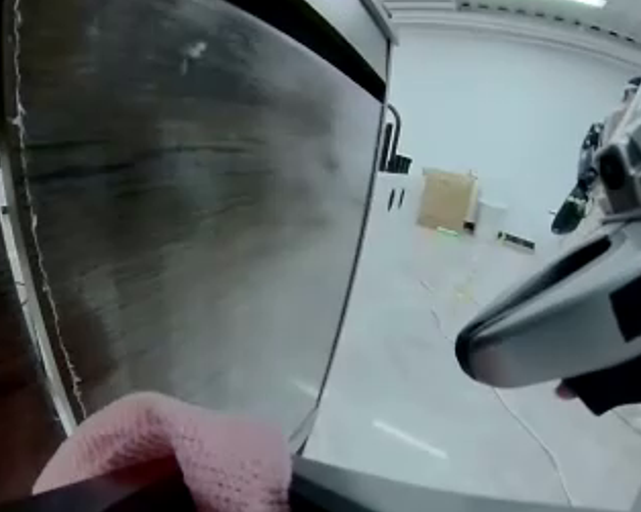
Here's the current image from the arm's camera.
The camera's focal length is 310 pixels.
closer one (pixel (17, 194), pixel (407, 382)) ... pixel (17, 194)
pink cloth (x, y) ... (213, 484)
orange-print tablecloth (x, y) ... not in this picture
